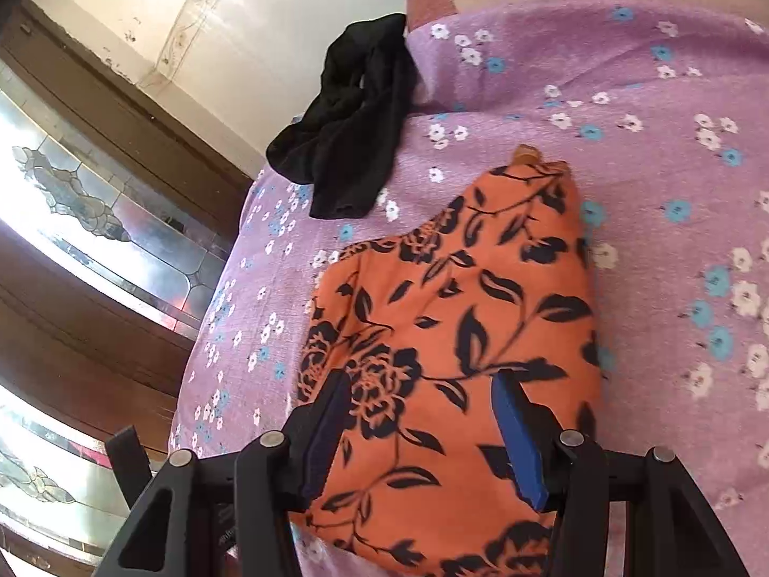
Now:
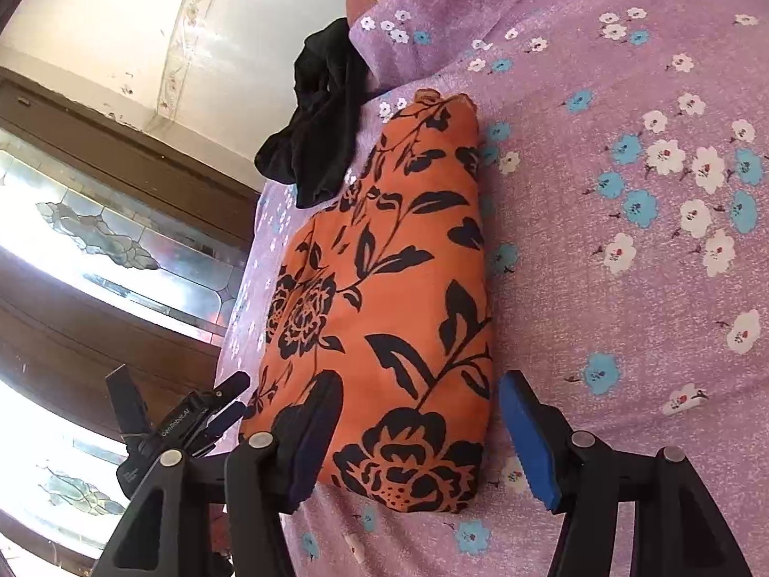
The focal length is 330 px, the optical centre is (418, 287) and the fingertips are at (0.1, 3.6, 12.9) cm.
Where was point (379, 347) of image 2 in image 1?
[497, 460]
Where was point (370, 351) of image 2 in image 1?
[484, 462]
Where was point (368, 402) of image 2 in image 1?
[483, 513]
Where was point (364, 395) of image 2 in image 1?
[478, 505]
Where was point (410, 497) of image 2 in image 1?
out of view
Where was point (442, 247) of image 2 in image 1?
[575, 364]
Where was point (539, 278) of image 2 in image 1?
[635, 392]
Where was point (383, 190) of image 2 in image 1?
[484, 265]
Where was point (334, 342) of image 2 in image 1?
[429, 440]
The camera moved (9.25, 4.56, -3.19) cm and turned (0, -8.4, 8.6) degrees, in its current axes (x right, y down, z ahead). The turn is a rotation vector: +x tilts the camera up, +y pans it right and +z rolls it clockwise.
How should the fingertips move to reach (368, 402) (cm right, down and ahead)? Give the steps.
Match in image 1: (483, 513)
Lens distortion: too large to triangulate
Depth ≈ 15.2 cm
Right of the camera ≈ -2.4 cm
Down from the camera ≈ 5.6 cm
Offset = (right, down, depth) - fingertips = (-2.4, 5.6, 15.2) - (0.1, 3.6, 12.9) = (-2.5, 2.0, 2.3) cm
Between the fingers? no
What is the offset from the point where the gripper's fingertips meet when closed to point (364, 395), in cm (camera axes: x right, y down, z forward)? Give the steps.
Match in image 1: (478, 505)
Lens distortion: too large to triangulate
Depth ≈ 15.7 cm
Right of the camera ≈ -2.7 cm
Down from the camera ≈ 5.4 cm
Offset = (right, down, depth) - fingertips = (-2.7, 5.4, 15.7) - (0.1, 3.6, 12.9) = (-2.8, 1.8, 2.8) cm
Between the fingers? no
